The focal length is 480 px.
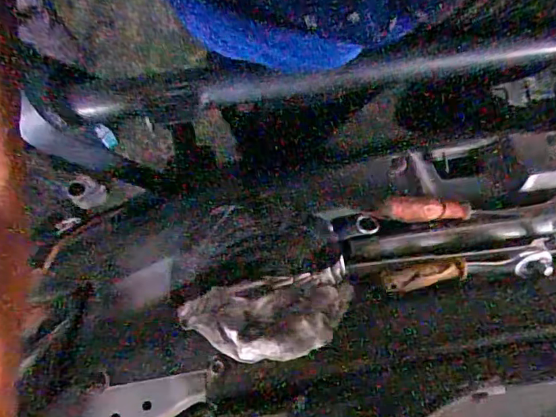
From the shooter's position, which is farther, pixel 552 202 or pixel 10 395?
pixel 552 202

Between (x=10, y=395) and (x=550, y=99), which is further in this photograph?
(x=550, y=99)

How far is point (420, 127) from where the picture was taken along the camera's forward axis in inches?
23.36

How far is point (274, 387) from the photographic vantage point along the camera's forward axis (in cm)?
45.4

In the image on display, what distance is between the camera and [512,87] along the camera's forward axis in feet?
1.961

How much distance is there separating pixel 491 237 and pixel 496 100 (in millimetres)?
182

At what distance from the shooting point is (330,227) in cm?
54.1

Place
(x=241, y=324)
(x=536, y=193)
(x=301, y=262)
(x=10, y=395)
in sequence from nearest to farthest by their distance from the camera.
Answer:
(x=10, y=395) → (x=241, y=324) → (x=301, y=262) → (x=536, y=193)

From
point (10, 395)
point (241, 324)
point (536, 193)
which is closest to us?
point (10, 395)

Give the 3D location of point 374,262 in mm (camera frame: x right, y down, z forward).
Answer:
(105, 58, 520)

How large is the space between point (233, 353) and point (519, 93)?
465 mm

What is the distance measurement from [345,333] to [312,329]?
39 mm

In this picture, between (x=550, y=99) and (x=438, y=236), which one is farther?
(x=550, y=99)

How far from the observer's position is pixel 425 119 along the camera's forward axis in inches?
23.44

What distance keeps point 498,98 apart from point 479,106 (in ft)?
0.083

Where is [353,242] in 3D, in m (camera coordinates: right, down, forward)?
(0.084, 0.038, 0.532)

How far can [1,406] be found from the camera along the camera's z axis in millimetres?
368

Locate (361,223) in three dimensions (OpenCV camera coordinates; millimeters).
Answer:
(95, 17, 543)

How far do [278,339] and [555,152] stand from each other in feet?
1.350

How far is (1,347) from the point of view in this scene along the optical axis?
380mm

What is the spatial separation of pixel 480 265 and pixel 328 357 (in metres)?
0.191

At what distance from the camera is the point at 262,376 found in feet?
1.502

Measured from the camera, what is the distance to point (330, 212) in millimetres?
556
